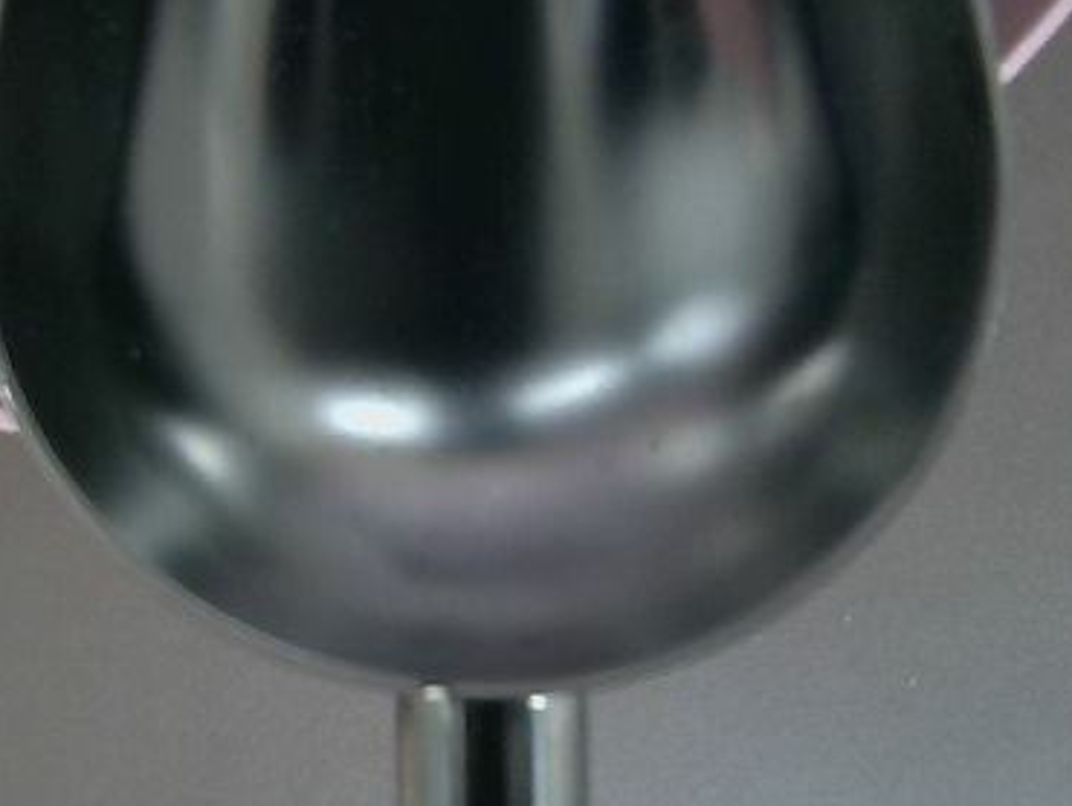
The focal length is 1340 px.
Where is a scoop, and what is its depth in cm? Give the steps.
Pixel: (479, 207)
Endpoints: (13, 411), (943, 411)
Size in pixels = 943 − 13 = 930 px
True size ≈ 8.2 cm
Depth = focal length × true size / size in pixels = 1340 × 8.2 / 930 = 11.8 cm
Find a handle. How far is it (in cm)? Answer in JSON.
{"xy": [493, 772], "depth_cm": 10.7}
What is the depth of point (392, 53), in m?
0.131
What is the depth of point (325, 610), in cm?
11.8
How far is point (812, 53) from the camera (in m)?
0.129
